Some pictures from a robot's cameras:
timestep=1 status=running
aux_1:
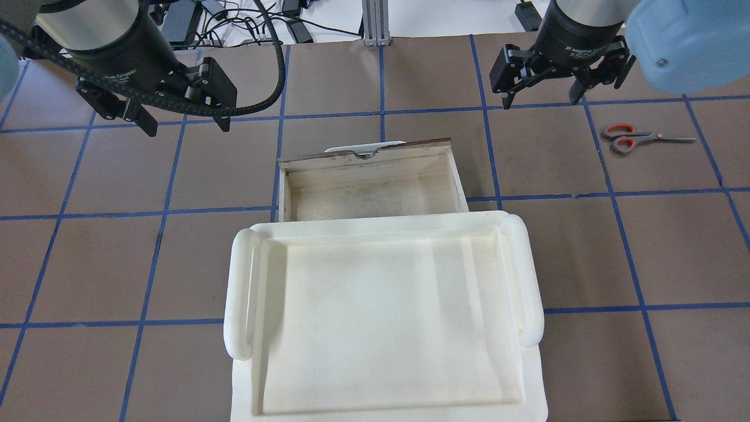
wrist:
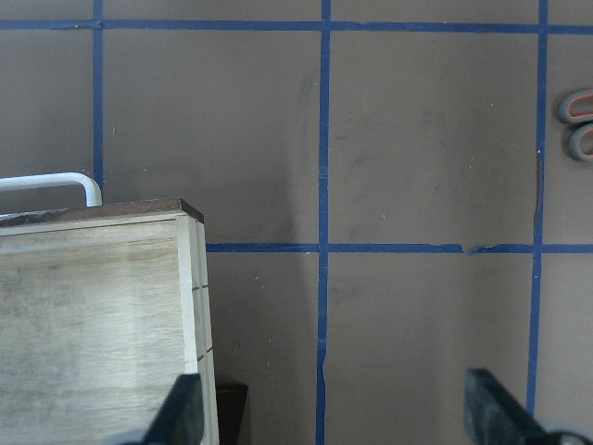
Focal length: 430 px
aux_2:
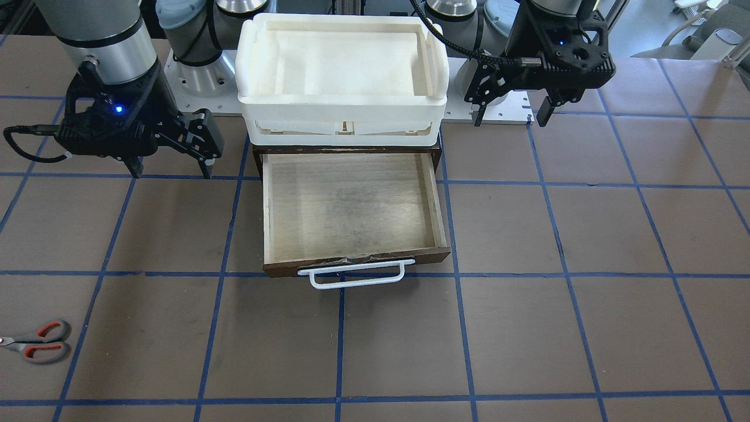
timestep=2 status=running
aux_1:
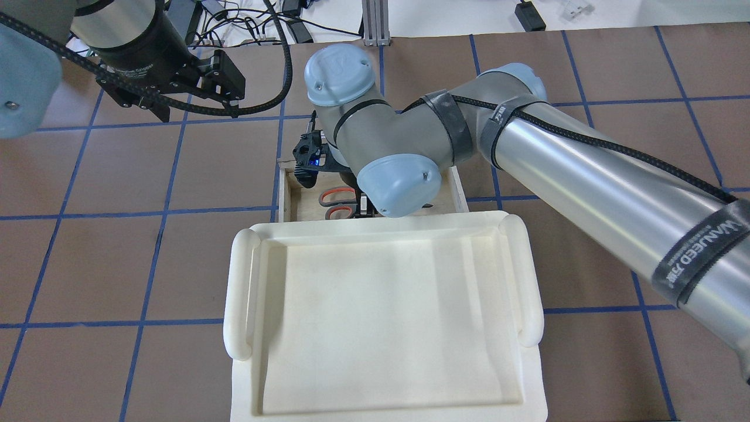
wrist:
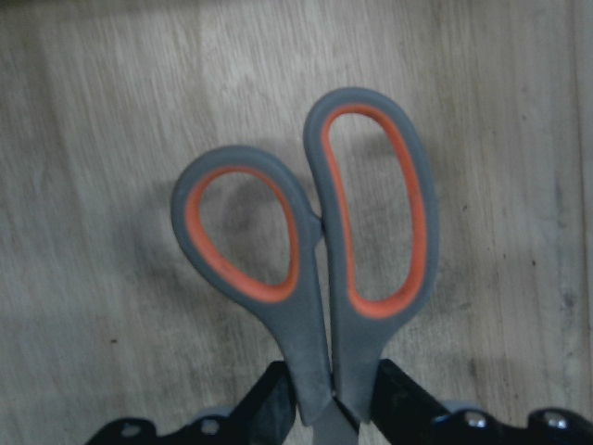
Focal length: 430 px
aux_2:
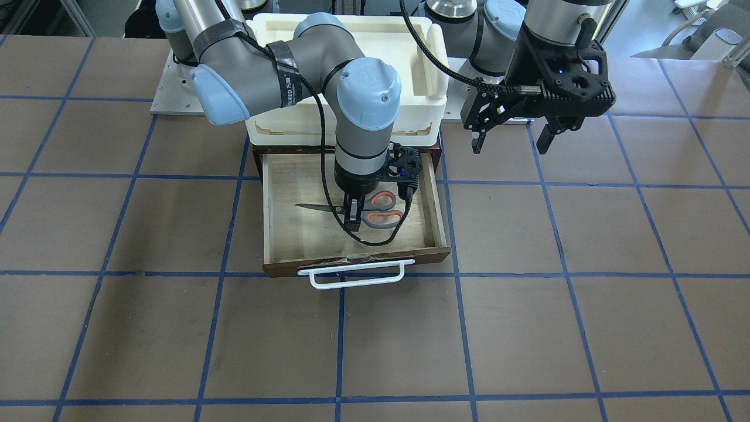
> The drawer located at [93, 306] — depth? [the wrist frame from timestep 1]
36.3 centimeters
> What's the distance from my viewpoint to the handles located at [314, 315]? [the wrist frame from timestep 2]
13.2 centimeters
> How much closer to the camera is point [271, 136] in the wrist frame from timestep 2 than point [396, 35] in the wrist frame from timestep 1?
30.8 centimeters
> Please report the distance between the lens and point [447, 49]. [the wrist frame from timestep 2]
15.7 centimeters
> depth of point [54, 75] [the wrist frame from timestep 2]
14.6 centimeters
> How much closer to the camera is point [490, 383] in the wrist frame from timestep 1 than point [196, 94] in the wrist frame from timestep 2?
2.1 centimeters
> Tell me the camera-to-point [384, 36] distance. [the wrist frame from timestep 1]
46.6 centimeters
